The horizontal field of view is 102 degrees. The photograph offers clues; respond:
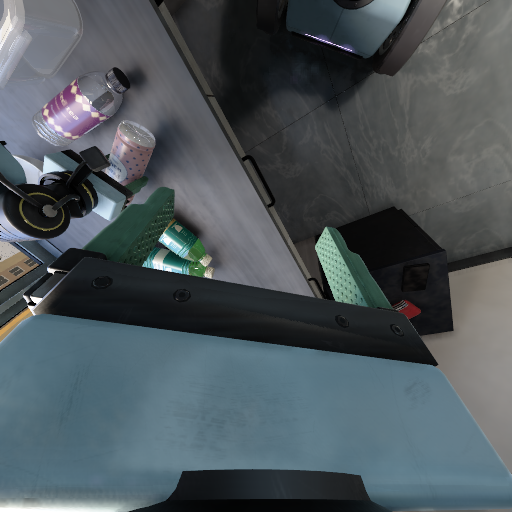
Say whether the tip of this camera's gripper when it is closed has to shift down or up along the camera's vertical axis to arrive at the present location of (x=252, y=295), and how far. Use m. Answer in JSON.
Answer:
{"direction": "down", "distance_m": 0.038}

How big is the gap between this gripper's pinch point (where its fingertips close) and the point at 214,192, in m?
0.371

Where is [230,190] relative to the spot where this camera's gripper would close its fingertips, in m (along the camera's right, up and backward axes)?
(-0.056, 0.126, -0.328)

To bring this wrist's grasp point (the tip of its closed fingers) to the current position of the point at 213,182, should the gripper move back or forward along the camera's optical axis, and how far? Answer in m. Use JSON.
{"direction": "forward", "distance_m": 0.323}

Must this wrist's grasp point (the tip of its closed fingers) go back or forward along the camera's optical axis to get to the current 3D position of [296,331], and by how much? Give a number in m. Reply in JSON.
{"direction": "back", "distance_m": 0.091}

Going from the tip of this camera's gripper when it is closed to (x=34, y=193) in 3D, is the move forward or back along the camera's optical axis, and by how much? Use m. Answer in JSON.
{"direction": "forward", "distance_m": 0.098}

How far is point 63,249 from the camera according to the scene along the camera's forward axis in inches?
26.64

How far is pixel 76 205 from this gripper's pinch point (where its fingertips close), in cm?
30.1

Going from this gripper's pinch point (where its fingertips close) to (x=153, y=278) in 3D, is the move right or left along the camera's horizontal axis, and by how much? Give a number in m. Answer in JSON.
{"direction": "left", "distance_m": 0.027}

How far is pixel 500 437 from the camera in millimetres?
813

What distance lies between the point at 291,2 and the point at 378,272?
1044 mm

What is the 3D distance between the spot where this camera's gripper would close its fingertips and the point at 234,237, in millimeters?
408

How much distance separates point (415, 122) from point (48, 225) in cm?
143.5

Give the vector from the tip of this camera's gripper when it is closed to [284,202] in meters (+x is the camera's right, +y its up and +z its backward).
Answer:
(0.190, 0.325, -1.207)

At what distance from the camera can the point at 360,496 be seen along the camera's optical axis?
35mm

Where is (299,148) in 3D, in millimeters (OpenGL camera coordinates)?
(243, 601, -1160)

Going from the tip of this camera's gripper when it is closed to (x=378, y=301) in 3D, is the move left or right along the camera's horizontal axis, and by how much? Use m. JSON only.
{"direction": "right", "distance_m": 0.062}

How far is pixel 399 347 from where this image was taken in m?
0.065

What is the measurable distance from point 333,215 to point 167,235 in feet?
3.744

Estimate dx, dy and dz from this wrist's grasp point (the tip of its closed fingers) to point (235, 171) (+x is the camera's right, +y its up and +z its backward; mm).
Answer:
(-42, 159, -301)
